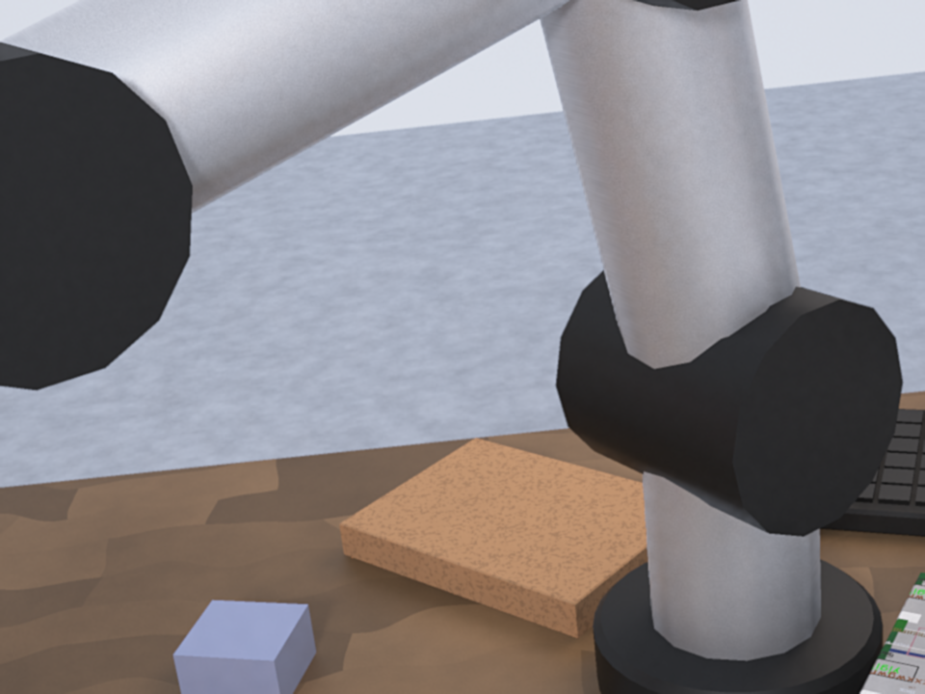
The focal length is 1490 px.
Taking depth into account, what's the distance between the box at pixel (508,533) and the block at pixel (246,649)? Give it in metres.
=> 0.161
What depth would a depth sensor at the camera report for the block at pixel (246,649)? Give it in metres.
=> 0.706
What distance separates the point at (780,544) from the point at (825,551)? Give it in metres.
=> 0.173
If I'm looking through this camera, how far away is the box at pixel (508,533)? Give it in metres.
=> 0.796
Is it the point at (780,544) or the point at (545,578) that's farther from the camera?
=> point at (545,578)
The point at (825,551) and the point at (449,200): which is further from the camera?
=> point at (449,200)
